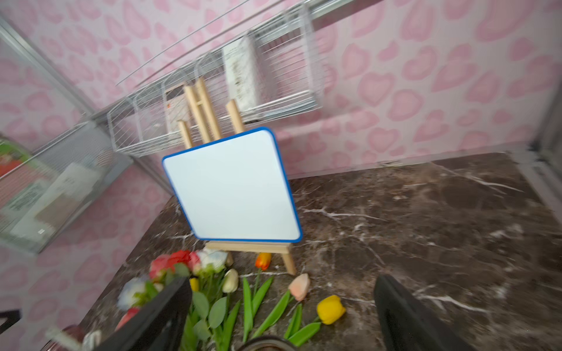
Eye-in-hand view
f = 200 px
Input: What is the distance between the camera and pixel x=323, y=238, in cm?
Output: 45.6cm
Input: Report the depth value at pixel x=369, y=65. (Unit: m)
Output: 0.413m
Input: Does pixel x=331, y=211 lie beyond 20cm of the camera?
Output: Yep
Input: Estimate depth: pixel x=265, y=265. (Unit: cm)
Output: 45.1cm
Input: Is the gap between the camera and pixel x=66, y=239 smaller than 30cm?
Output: Nope
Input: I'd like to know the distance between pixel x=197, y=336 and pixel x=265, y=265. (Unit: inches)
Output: 7.6in
